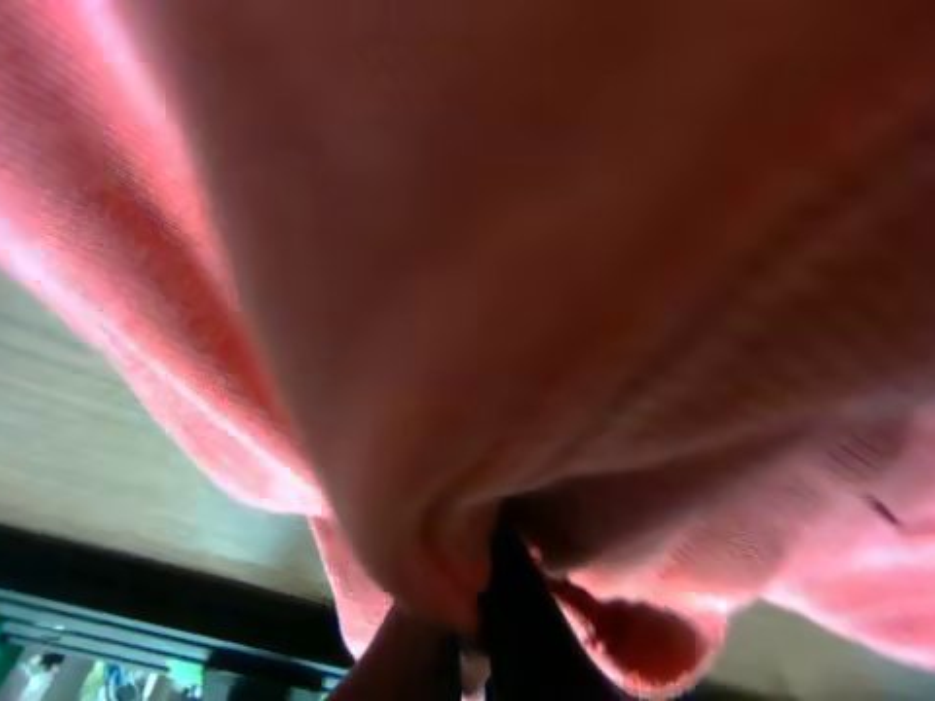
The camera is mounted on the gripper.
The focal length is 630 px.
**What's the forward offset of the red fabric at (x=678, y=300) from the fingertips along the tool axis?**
0.8 centimeters

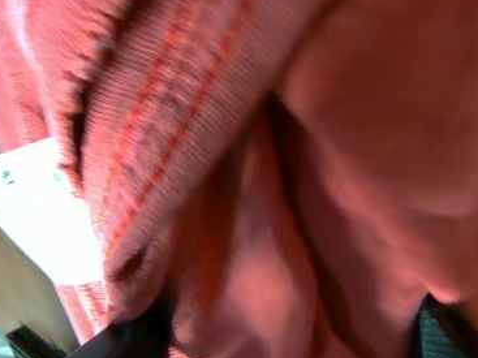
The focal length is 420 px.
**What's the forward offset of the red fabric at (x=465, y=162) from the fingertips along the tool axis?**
0.6 centimeters

